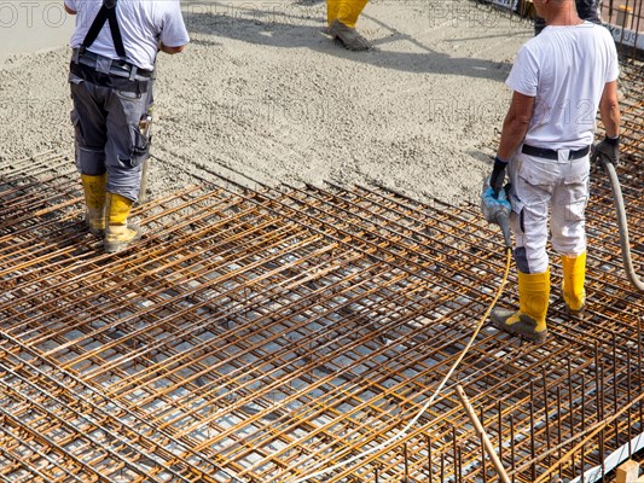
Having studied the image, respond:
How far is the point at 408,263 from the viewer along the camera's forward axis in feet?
21.9

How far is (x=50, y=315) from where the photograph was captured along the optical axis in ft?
20.2

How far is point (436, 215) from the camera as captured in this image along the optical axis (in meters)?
7.28

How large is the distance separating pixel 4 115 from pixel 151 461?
3.82m

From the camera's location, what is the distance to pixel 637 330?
19.5 feet

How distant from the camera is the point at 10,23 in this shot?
9.74m

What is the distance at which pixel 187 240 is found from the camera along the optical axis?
6886 millimetres

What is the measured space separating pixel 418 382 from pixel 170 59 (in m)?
4.16

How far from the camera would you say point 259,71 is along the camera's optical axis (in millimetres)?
8917

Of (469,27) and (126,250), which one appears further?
(469,27)

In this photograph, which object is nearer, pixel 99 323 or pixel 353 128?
pixel 99 323

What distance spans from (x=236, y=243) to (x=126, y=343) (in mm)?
1093

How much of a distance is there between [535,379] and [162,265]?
2.15 m

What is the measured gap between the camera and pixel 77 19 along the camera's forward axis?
639cm

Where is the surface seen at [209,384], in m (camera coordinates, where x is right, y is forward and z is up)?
(-0.50, 5.65, -0.64)

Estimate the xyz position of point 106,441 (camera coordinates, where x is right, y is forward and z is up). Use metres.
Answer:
(-0.90, 5.30, -0.84)

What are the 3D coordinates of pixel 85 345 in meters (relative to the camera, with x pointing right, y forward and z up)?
(-1.13, 6.01, -0.50)

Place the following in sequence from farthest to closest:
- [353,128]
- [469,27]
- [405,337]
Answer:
[469,27] → [353,128] → [405,337]

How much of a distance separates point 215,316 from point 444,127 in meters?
2.71

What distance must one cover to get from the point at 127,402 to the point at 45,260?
1.42 meters

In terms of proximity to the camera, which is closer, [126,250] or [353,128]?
[126,250]

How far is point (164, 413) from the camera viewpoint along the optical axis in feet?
18.0

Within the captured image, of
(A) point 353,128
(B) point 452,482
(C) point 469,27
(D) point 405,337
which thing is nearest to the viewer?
(B) point 452,482
